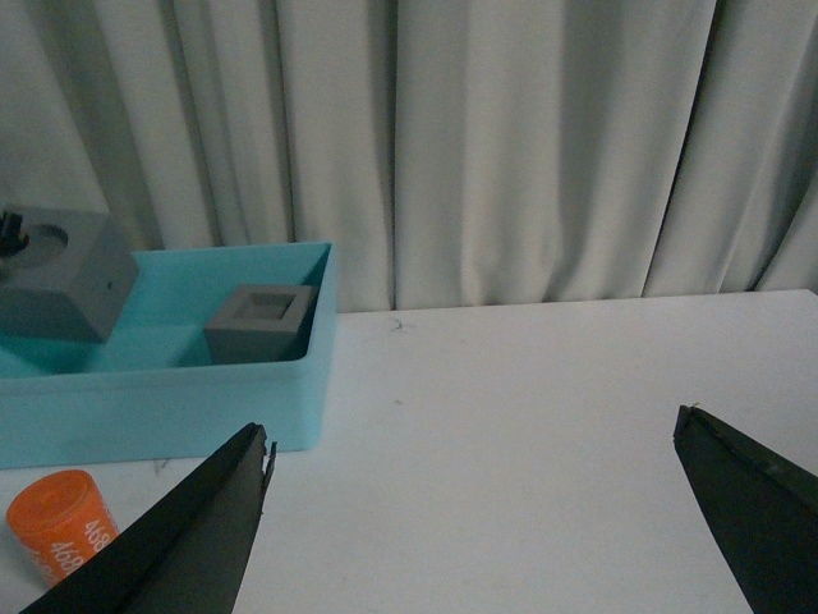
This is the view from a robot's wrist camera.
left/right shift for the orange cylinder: 22 cm left
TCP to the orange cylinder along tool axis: 12 cm
